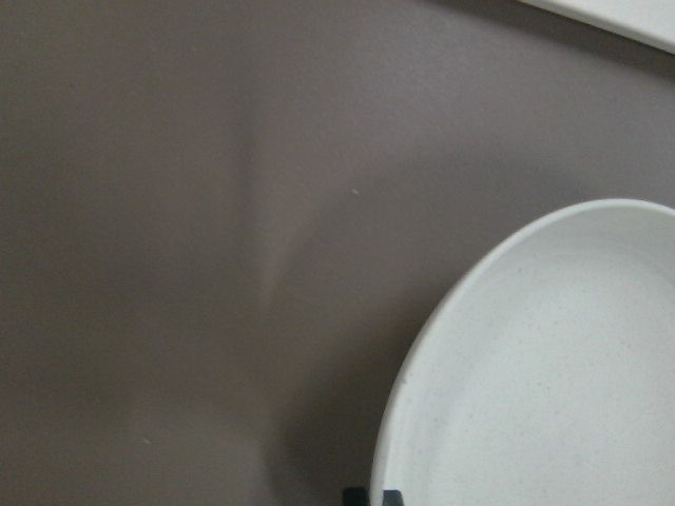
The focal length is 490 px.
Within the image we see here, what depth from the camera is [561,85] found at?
0.735 ft

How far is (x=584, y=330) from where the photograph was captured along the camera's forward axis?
20.4cm

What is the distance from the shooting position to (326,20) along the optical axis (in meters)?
0.193

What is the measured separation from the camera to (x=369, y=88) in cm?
19.8

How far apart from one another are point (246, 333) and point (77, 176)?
8.0 cm

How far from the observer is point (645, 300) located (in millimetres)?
209

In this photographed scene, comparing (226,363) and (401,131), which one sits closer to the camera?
(226,363)

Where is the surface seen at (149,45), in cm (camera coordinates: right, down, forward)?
(-6.7, -7.5, 17.4)

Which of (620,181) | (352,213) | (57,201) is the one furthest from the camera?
(620,181)

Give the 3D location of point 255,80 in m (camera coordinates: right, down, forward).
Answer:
(-0.031, -0.066, 0.184)

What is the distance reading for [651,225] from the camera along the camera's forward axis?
19.3 centimetres

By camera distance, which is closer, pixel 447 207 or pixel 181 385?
pixel 181 385

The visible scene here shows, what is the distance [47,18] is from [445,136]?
15.3cm

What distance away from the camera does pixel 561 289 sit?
0.198 meters

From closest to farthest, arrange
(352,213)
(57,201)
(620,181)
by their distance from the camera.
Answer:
(57,201)
(352,213)
(620,181)

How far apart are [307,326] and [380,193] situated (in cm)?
6.0

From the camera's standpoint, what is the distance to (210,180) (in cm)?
17.9

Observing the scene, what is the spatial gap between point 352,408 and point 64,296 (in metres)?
0.111

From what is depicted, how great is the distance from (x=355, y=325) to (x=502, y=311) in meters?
0.057

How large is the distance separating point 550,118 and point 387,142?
81 millimetres

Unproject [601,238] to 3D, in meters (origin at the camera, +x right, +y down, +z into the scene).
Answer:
(0.104, -0.007, 0.194)

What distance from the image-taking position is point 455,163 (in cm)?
20.8

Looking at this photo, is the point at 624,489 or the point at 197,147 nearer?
the point at 197,147
